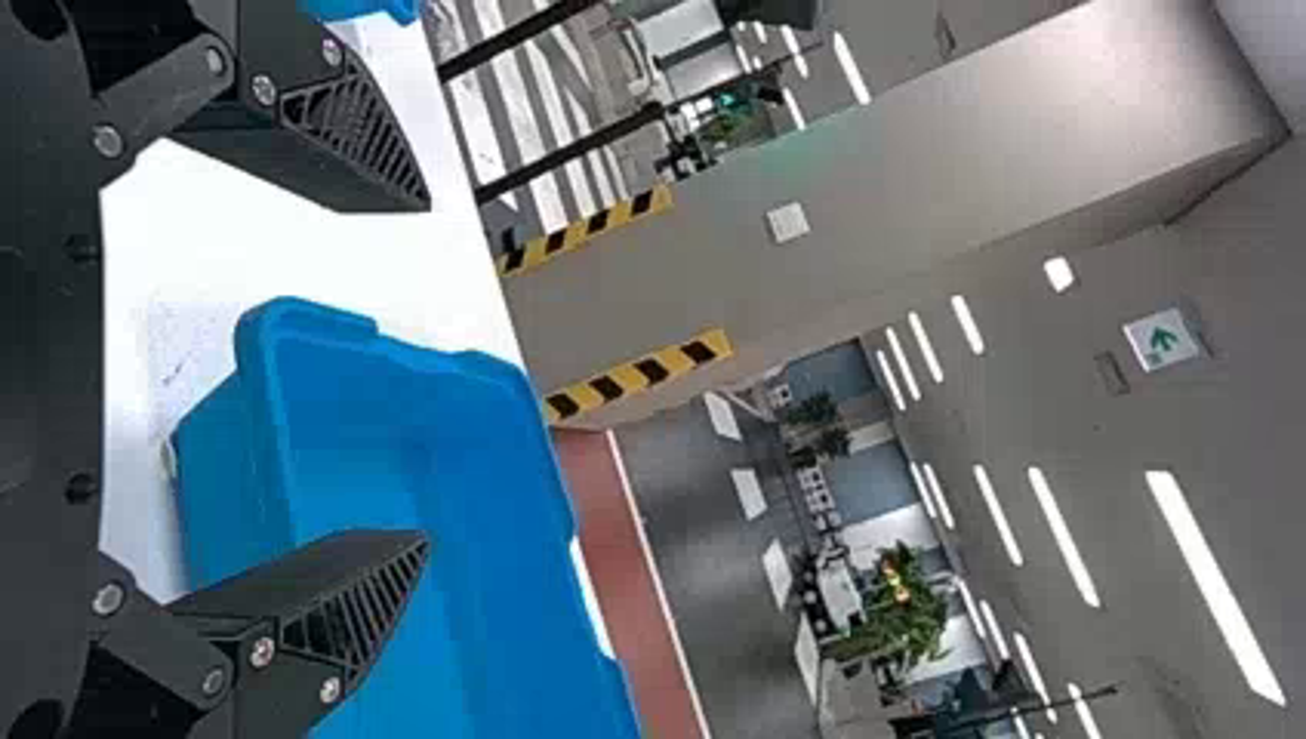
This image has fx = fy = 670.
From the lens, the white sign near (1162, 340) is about 115.4 inches away.
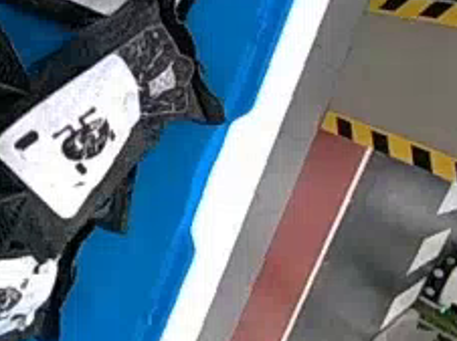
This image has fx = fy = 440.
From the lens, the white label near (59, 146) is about 7.7 inches away.
